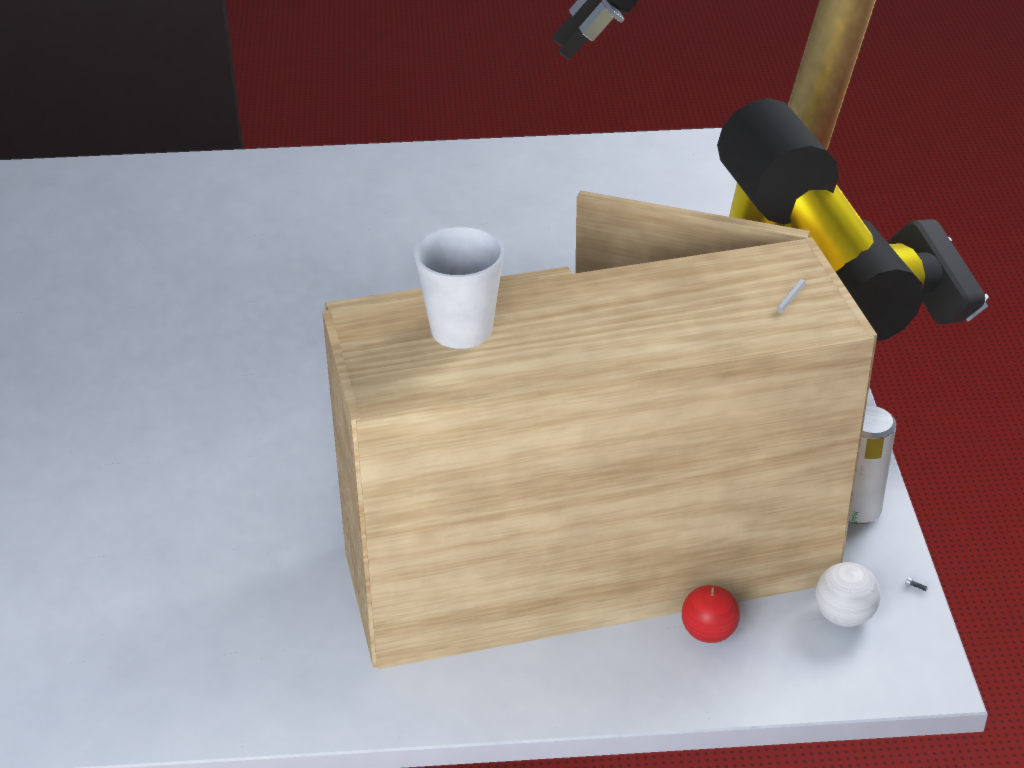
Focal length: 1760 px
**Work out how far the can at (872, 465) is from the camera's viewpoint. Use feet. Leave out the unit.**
6.2

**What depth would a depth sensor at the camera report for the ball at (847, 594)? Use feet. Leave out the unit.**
5.9

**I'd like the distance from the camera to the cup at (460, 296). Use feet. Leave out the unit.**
5.3

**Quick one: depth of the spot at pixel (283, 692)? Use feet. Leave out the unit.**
5.8

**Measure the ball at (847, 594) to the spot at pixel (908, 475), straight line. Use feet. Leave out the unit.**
5.4

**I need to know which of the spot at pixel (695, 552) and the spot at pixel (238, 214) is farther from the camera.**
spot at pixel (238, 214)

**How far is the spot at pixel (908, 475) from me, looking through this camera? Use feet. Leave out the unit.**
11.1

